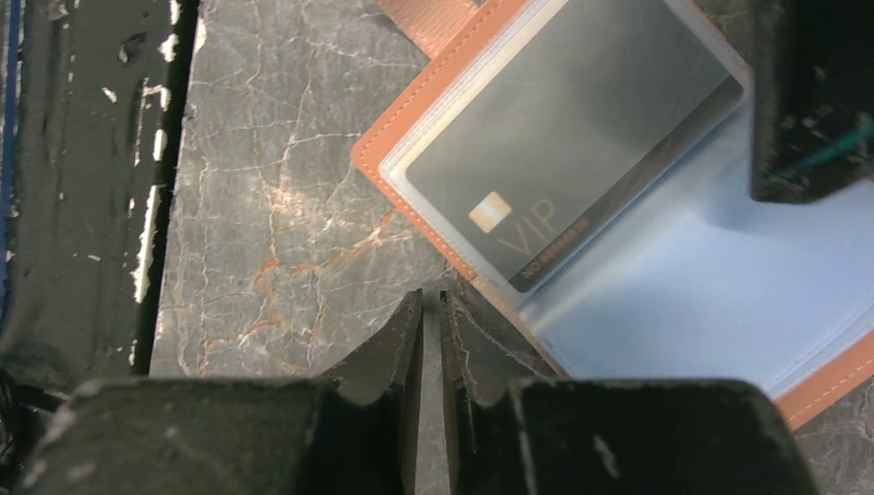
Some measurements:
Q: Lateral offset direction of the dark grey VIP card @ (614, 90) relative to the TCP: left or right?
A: Right.
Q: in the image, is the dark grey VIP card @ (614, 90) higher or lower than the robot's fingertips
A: Higher.
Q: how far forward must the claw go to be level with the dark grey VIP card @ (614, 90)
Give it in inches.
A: 1.3 inches.
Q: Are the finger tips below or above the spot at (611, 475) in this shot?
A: Above.
